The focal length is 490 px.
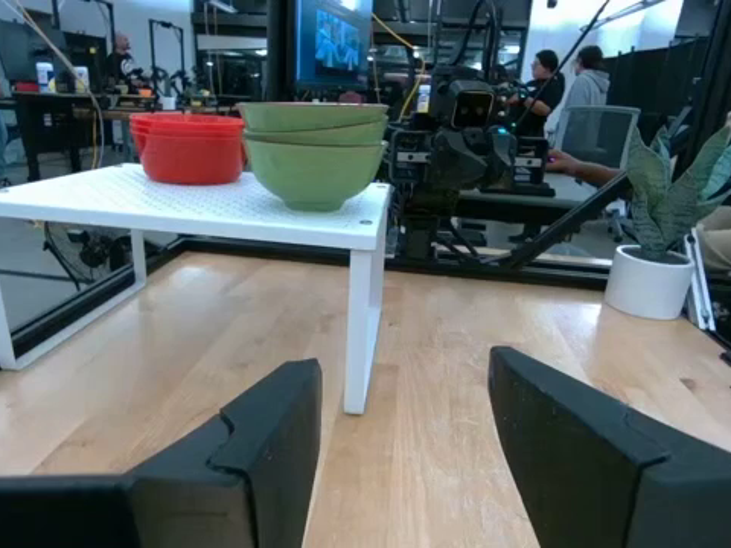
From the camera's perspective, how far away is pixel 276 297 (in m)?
0.627

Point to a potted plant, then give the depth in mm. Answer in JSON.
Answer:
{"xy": [651, 279], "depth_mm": 638}

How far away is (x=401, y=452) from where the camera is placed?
0.366m

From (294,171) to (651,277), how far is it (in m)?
0.509

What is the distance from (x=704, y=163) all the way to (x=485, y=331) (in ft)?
1.138

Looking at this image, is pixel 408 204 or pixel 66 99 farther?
pixel 66 99

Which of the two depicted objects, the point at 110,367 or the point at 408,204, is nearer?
the point at 110,367

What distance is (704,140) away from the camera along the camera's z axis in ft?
2.178

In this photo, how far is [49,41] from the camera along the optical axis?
3571 millimetres

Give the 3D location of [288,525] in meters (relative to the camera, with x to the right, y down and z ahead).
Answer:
(-0.012, 0.039, 0.075)

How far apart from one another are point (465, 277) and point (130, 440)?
0.521 metres

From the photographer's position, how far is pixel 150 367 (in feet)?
1.475

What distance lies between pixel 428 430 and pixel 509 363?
319 millimetres

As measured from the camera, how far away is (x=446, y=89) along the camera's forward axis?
606 mm

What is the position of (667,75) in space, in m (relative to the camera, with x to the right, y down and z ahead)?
(2.378, -1.564, 3.910)

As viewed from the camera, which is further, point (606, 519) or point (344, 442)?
point (344, 442)

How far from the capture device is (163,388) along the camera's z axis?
0.420m

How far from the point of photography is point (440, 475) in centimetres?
34.7
